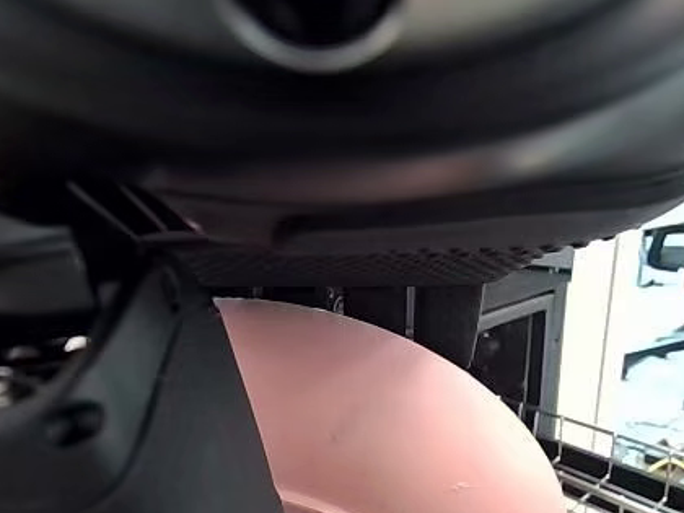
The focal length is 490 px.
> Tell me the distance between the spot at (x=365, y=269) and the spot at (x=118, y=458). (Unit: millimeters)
48
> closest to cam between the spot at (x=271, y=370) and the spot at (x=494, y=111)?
spot at (x=494, y=111)
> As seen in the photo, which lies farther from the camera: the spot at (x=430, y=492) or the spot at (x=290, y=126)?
spot at (x=430, y=492)
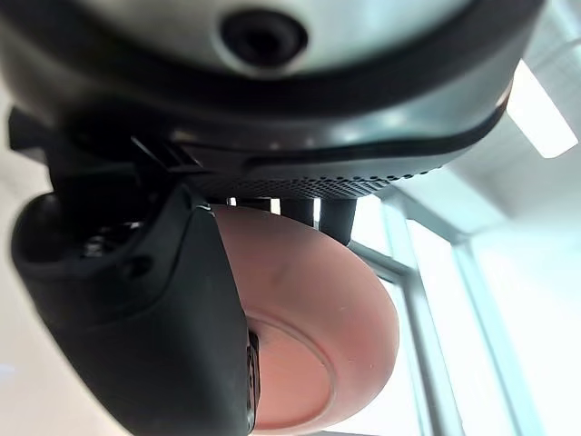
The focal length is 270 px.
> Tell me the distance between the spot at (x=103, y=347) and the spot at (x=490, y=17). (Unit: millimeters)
83
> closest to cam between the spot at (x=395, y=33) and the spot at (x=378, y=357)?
spot at (x=395, y=33)
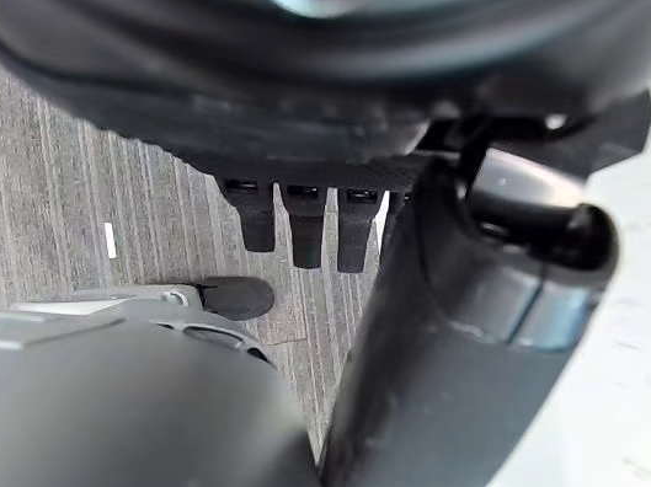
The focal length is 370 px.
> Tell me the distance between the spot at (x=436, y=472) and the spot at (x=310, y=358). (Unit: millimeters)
621
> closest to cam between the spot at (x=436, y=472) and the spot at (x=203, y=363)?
spot at (x=436, y=472)
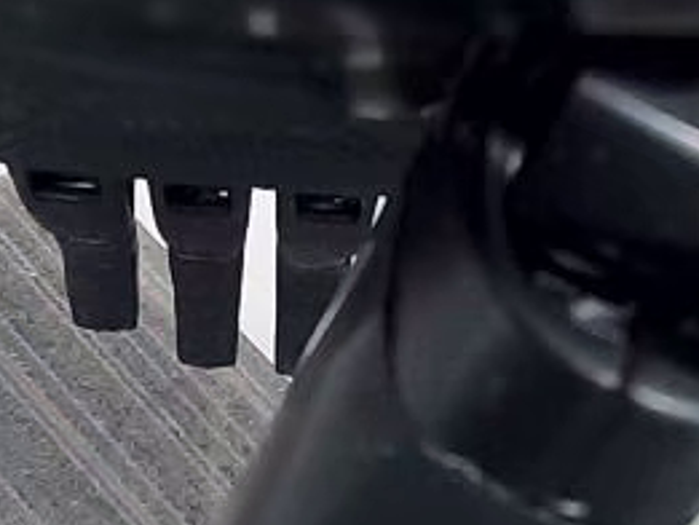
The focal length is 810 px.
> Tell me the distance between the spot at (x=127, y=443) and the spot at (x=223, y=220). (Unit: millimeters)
571
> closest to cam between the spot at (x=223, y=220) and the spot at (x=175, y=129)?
spot at (x=175, y=129)
